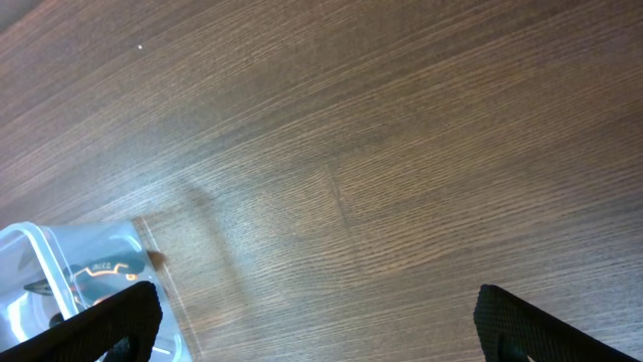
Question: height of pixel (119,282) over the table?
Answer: 0.026 m

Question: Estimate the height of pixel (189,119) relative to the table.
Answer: 0.000 m

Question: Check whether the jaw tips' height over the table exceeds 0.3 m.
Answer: no

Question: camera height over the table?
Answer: 0.265 m

